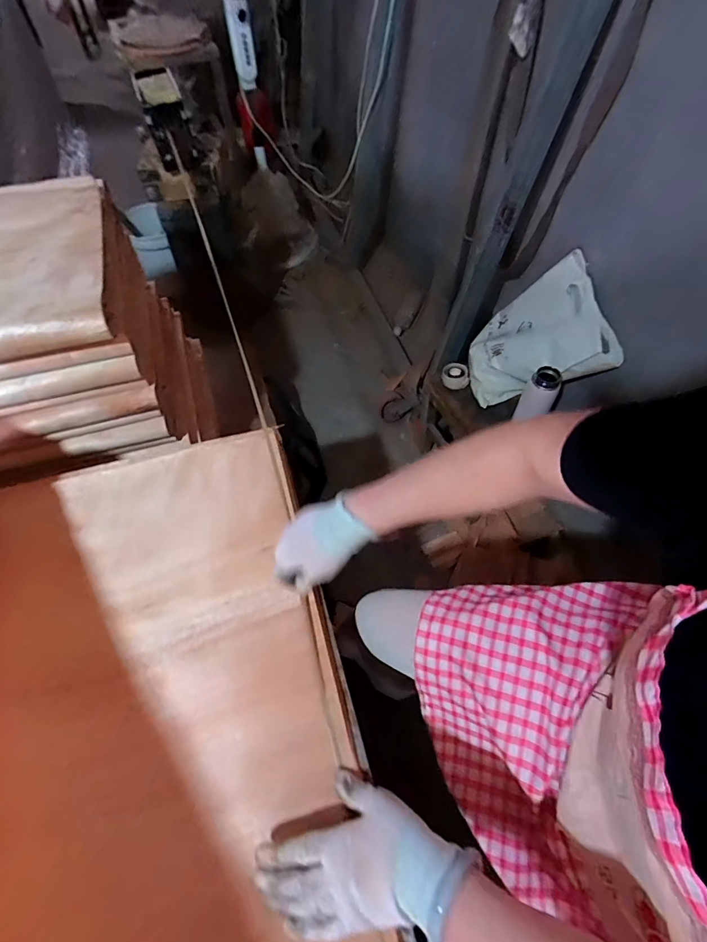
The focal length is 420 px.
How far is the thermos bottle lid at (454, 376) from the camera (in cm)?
103.8
